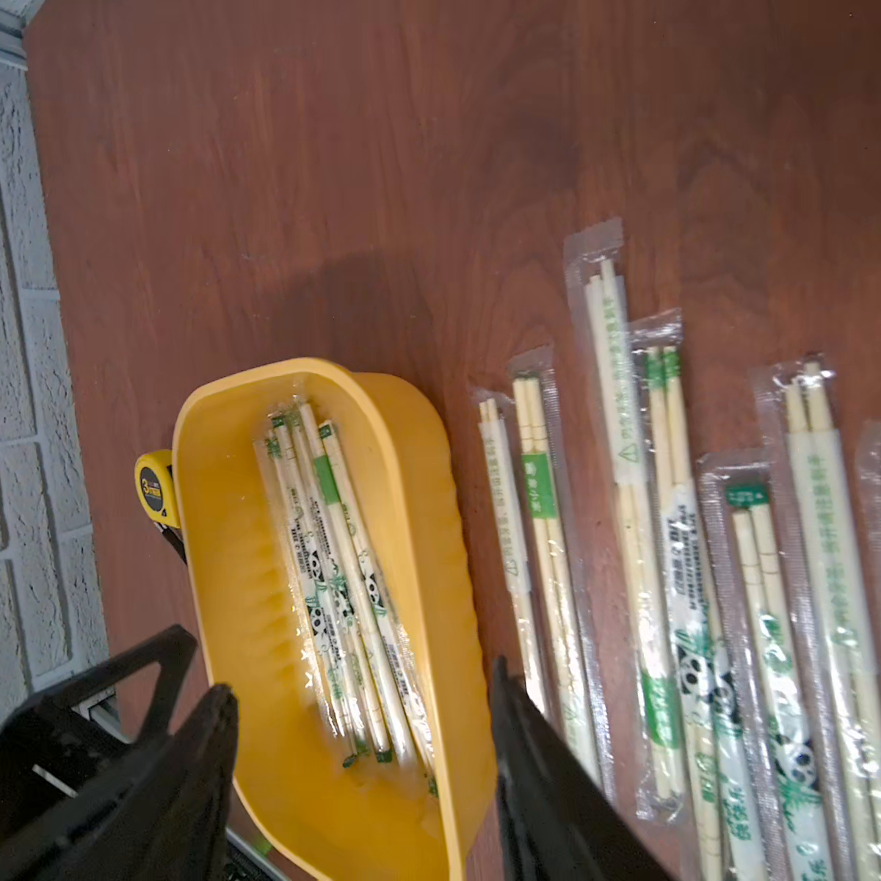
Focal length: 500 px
Relative to where the gripper currently aims, the shallow yellow plastic storage box seen at 340,818 lies 2 centimeters left and 22 centimeters down.
Along the camera's viewing axis, the shallow yellow plastic storage box seen at 340,818 is 28 centimeters out.
Lining my fingers up with the yellow tape measure seen at 153,463 takes a sideways move of 17 centimeters left.
The camera depth at the yellow tape measure seen at 153,463 is 39 centimeters.
